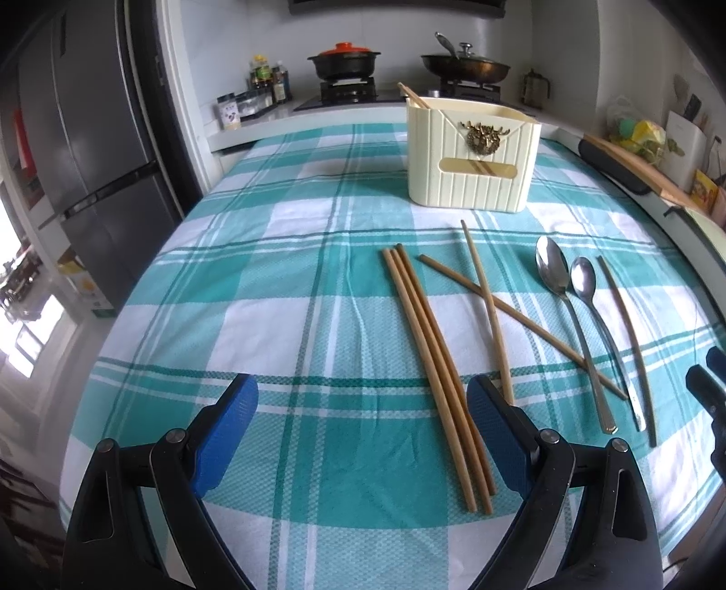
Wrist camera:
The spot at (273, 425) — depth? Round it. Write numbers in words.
Sixteen centimetres
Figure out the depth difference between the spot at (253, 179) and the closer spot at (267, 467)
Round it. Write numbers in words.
Thirty-one centimetres
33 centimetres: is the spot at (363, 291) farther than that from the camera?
No
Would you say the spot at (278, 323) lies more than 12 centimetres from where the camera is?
Yes
